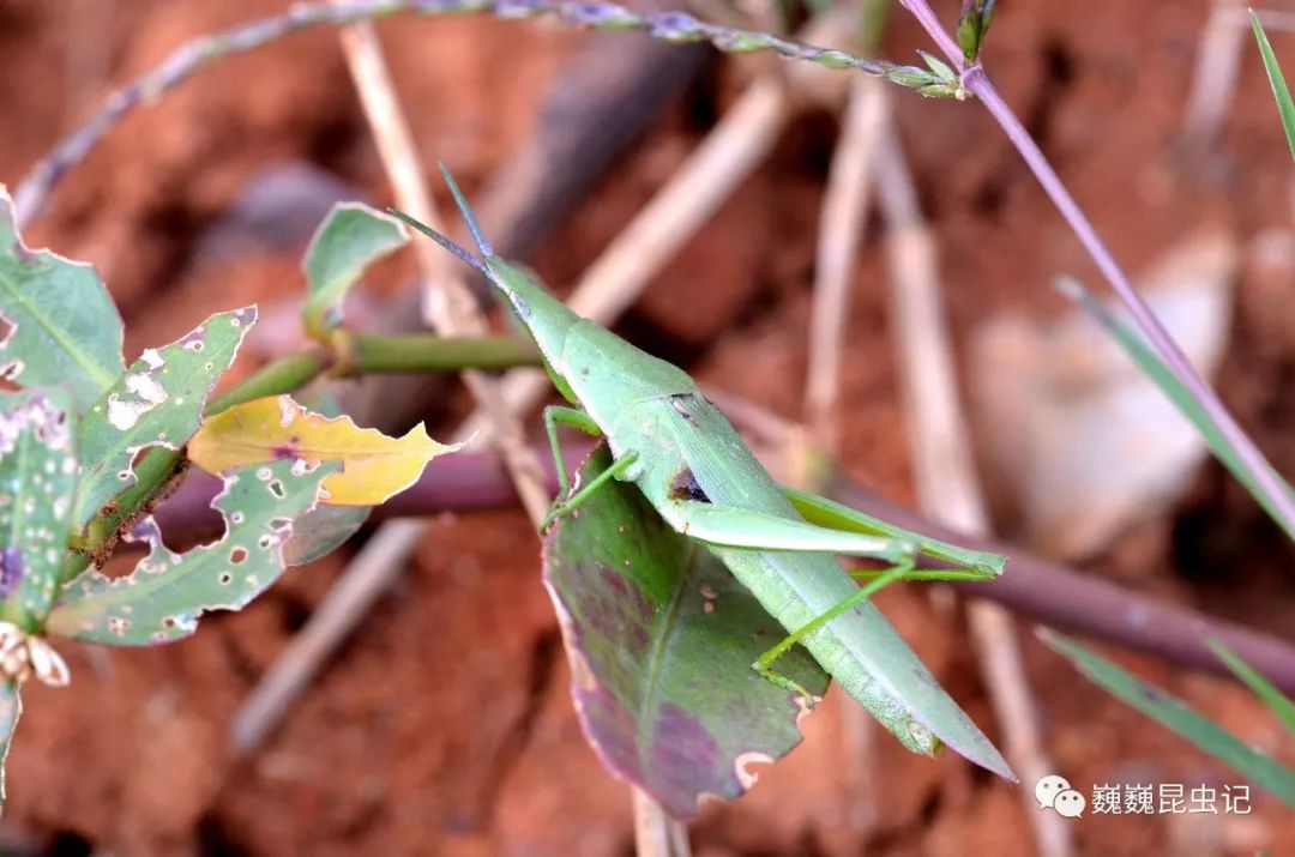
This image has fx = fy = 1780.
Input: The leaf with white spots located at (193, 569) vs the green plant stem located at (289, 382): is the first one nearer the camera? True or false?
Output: True
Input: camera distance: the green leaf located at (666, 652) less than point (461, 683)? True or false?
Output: True
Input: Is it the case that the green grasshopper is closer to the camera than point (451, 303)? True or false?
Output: True
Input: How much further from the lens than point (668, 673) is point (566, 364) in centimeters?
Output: Around 2.6 cm
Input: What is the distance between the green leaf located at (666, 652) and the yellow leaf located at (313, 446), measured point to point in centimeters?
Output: Around 2.3 cm
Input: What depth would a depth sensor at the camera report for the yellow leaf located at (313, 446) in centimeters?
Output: Around 9.9 cm
